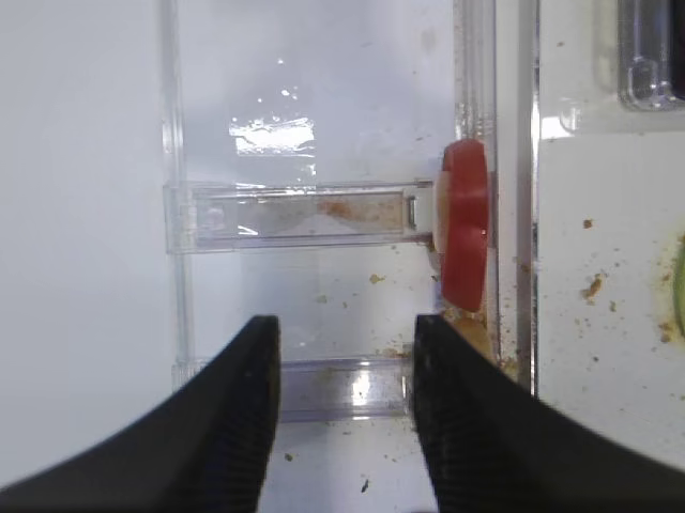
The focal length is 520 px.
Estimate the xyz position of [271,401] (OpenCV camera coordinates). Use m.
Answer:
(-0.015, 0.036, 0.110)

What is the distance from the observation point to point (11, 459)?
0.311m

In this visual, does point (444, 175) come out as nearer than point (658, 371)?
Yes

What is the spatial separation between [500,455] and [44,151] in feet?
1.018

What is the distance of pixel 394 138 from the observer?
0.974 feet

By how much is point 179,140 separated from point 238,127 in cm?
3.4

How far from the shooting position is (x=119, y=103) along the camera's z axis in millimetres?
297

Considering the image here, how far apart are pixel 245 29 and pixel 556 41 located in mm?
171

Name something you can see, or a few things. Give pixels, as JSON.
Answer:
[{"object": "clear plastic rails", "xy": [290, 214]}]

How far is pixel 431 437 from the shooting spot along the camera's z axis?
10.6 centimetres

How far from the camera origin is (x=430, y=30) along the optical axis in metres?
0.292

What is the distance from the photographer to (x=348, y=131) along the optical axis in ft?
0.974

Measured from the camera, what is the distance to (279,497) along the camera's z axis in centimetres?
31.0

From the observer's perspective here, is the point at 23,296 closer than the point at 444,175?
No

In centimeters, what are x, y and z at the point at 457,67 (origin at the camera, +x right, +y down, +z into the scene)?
(6.3, -9.1, 29.3)

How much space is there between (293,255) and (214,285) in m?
0.049

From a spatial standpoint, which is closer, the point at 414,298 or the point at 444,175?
the point at 444,175

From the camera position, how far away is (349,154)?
0.977ft
